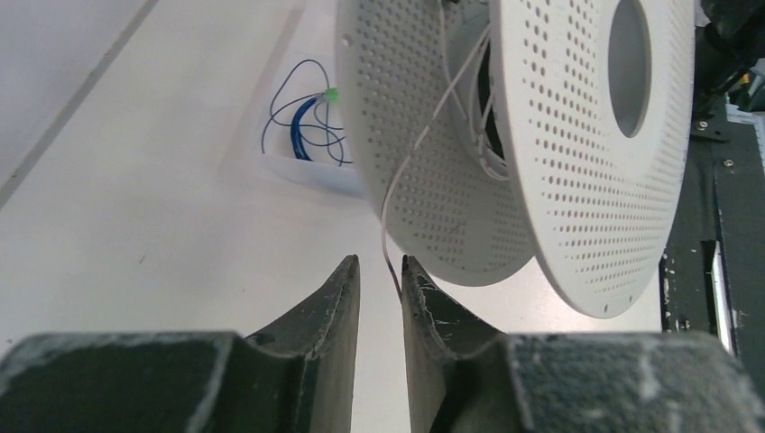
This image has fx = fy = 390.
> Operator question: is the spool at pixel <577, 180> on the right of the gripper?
Yes.
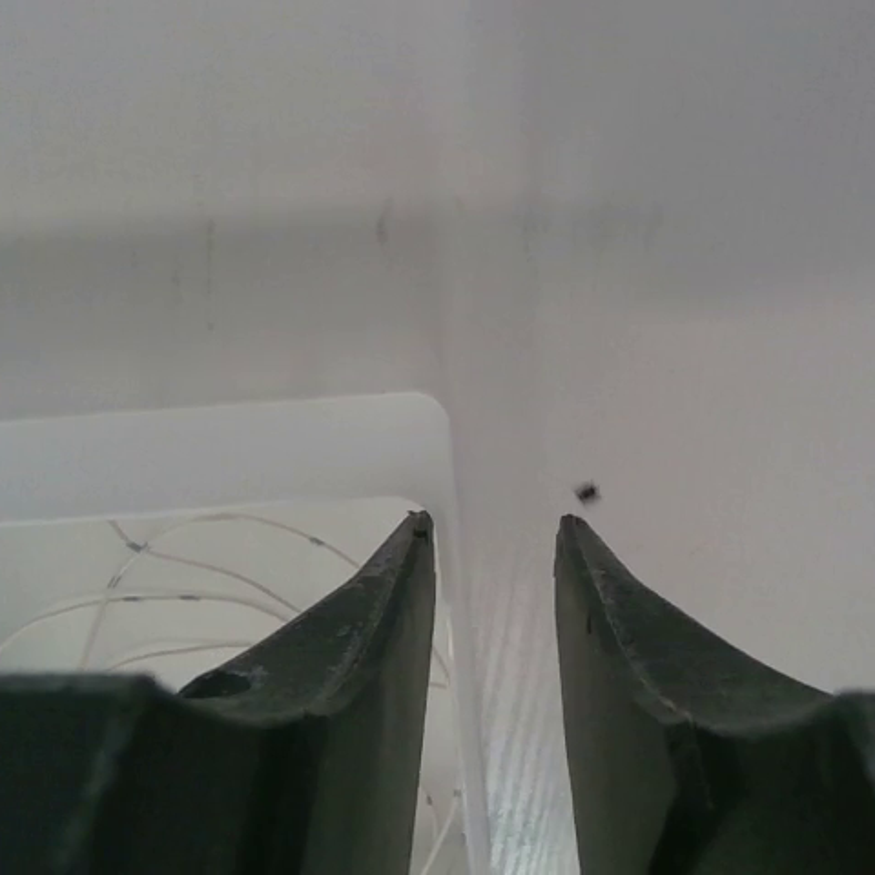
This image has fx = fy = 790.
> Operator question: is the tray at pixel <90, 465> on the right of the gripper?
No.
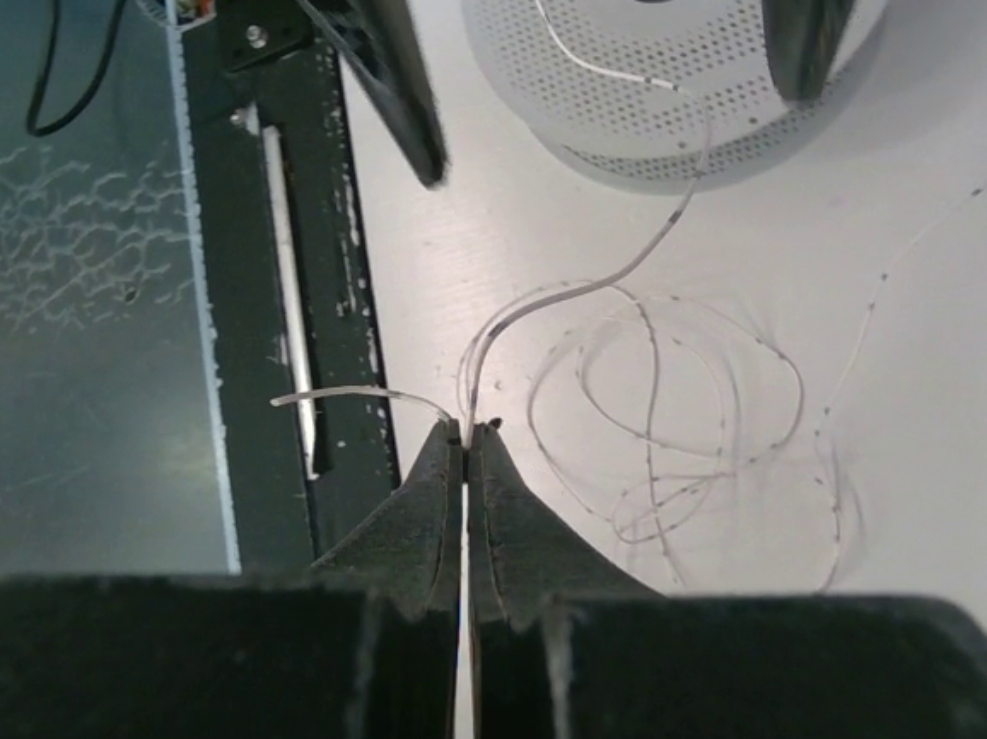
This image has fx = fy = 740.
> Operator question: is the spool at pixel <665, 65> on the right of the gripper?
Yes.
